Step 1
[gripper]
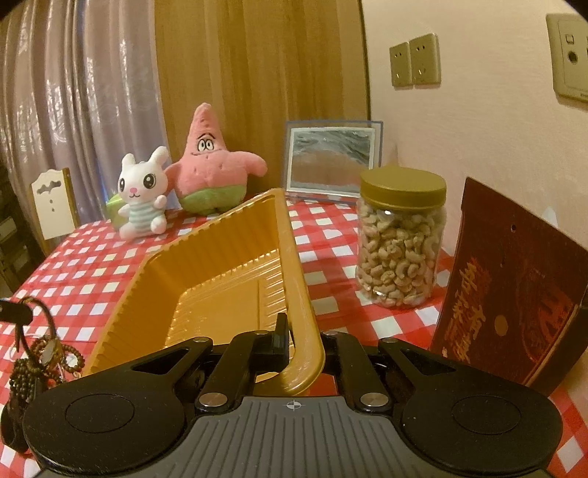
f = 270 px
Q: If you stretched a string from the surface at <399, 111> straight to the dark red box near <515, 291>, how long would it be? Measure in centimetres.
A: 46.2 cm.
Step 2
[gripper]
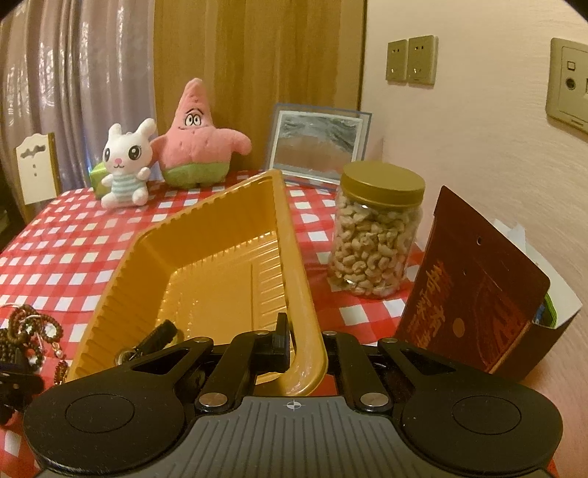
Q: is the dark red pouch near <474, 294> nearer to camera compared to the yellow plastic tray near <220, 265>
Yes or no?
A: Yes.
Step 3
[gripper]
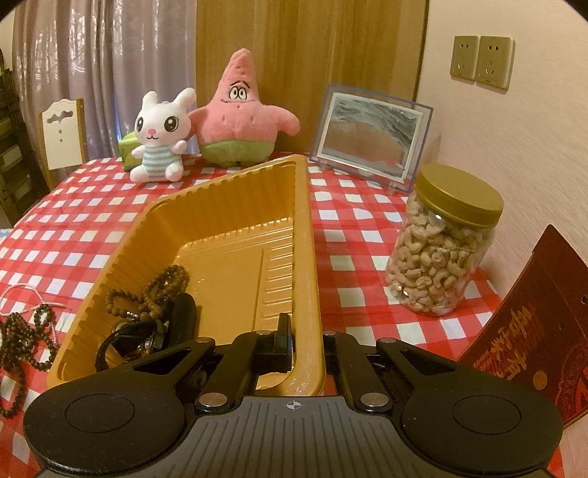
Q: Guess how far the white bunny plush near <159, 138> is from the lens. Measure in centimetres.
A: 41.1 cm.
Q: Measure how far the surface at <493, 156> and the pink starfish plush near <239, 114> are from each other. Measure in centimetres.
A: 42.2 cm.
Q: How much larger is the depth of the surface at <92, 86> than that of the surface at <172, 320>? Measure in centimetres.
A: 82.1 cm.
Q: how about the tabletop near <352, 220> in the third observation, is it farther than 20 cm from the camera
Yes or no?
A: Yes.
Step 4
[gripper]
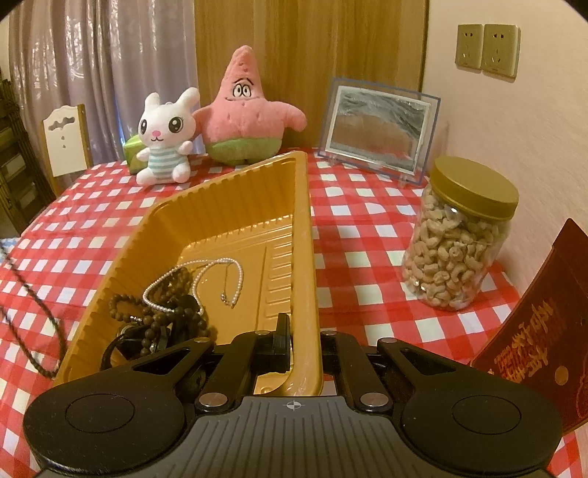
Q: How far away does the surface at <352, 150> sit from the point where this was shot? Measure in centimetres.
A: 48.9 cm.
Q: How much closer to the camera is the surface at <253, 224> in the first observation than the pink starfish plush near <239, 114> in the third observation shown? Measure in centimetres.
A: 15.4 cm.
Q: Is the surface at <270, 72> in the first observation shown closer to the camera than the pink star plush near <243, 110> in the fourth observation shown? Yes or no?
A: No.
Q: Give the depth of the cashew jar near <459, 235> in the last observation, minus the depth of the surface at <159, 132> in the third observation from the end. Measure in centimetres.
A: -34.1 cm.
